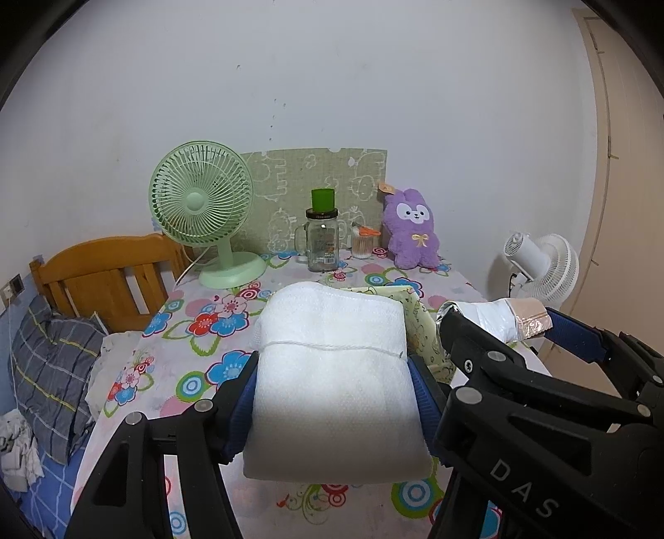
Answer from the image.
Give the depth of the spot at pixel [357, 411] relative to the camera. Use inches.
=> 3.3 in
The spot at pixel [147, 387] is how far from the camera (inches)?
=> 11.4 in
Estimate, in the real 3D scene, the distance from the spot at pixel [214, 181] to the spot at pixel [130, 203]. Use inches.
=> 17.2 in
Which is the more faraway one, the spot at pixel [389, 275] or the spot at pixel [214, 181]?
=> The spot at pixel [389, 275]
